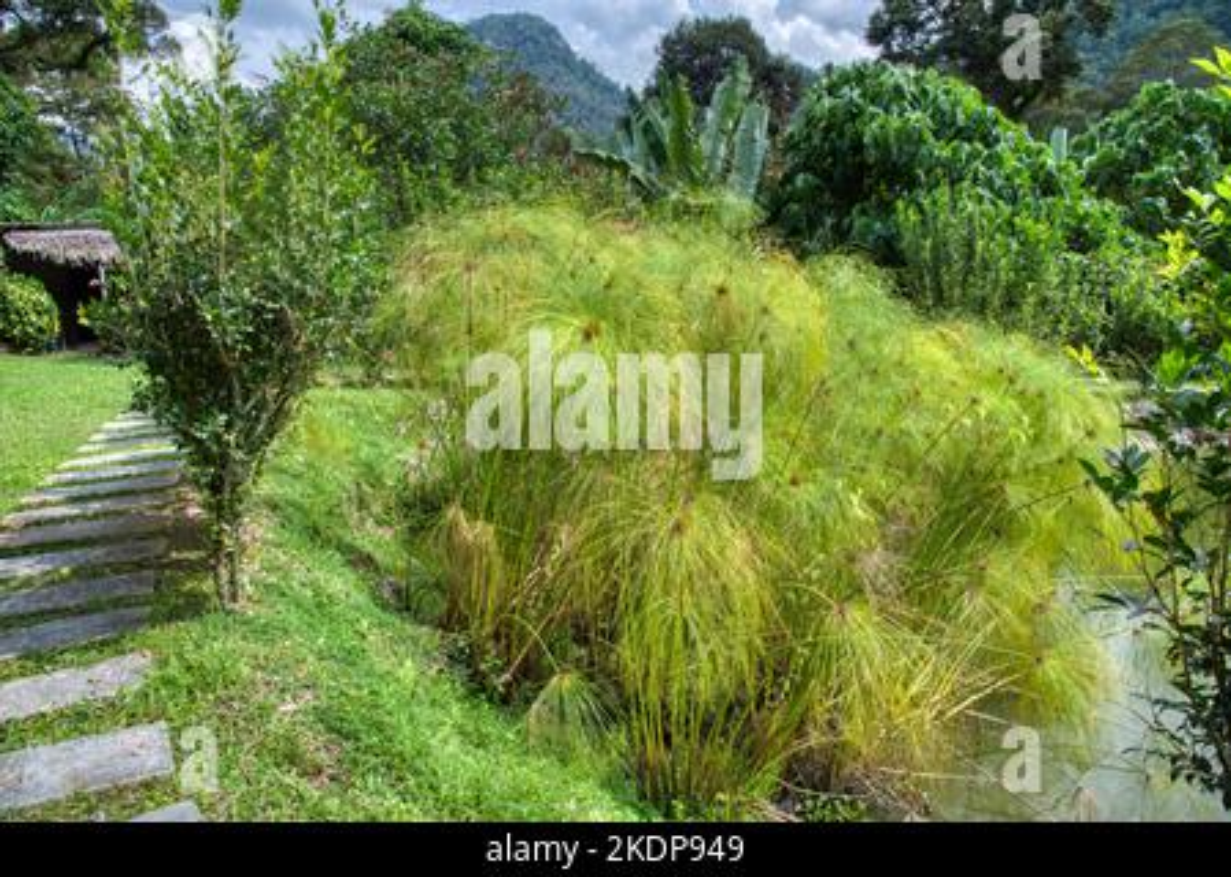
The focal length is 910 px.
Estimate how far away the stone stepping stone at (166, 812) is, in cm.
246.5
